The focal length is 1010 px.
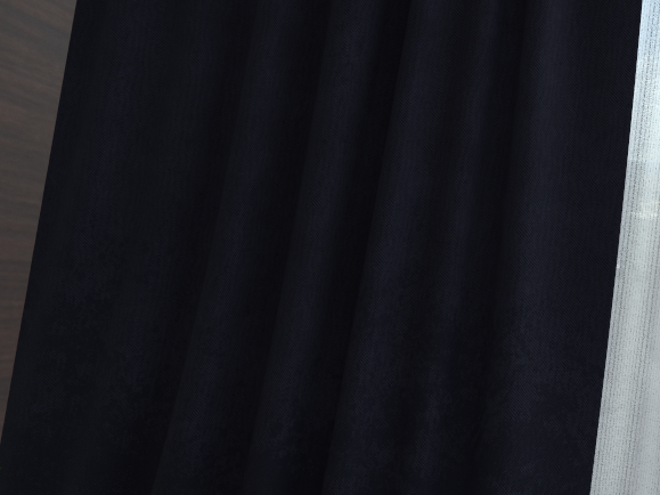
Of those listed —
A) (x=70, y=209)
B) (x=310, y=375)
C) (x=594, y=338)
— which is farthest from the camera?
(x=70, y=209)

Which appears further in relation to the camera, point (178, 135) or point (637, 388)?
point (178, 135)

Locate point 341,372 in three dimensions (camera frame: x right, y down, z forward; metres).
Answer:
(0.03, 0.28, 2.29)

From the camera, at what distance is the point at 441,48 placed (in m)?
2.22

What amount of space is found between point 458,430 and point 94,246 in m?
0.95

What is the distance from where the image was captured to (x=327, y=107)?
2238mm

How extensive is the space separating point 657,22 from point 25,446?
68.5 inches

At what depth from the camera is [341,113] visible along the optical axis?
2238 millimetres

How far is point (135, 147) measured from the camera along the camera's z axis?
2.45 meters

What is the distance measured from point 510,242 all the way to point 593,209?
0.19 meters

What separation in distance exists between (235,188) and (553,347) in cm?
79

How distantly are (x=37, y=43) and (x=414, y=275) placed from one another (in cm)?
127

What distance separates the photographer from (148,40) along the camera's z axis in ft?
8.04

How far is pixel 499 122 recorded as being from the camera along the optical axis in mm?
2223

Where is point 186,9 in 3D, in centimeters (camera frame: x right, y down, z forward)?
(-34, -56, 240)

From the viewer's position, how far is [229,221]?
2.29 m

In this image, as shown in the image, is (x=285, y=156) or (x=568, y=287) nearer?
(x=568, y=287)

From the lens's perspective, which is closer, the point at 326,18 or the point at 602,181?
the point at 602,181

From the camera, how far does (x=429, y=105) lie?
7.27 ft

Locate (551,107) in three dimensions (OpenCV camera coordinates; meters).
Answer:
(0.48, -0.30, 2.13)

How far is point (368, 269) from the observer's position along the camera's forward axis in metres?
2.19

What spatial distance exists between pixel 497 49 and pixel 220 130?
26.8 inches

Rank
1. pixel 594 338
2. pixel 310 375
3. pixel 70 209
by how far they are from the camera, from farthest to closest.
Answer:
pixel 70 209, pixel 310 375, pixel 594 338
